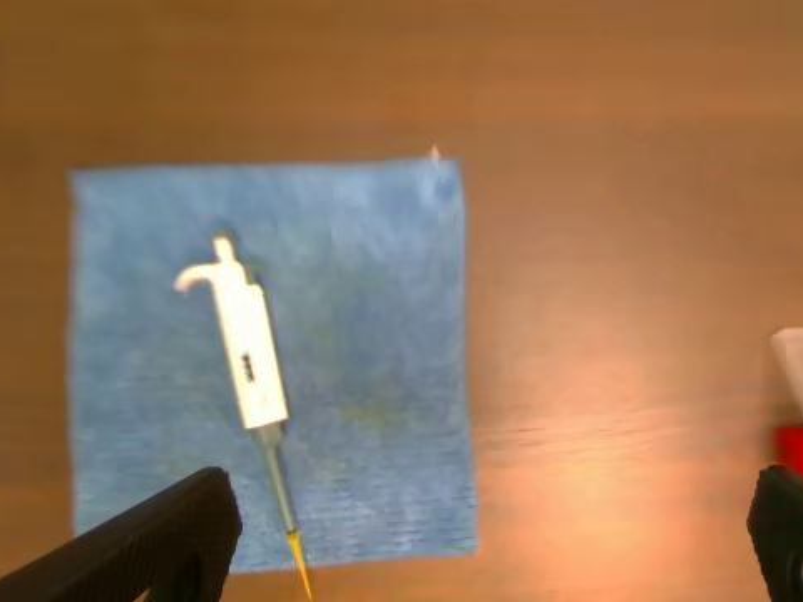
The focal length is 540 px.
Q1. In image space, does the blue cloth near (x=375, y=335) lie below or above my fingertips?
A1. above

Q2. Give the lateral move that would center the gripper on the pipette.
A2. 0.183 m to the left

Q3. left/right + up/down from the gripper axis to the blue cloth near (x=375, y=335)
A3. 0.101 m to the left / 0.137 m down

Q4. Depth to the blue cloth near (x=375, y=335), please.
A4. 0.421 m

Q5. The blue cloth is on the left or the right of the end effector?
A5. left

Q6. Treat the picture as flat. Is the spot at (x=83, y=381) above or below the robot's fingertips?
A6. above

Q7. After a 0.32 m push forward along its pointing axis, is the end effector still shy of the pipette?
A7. no

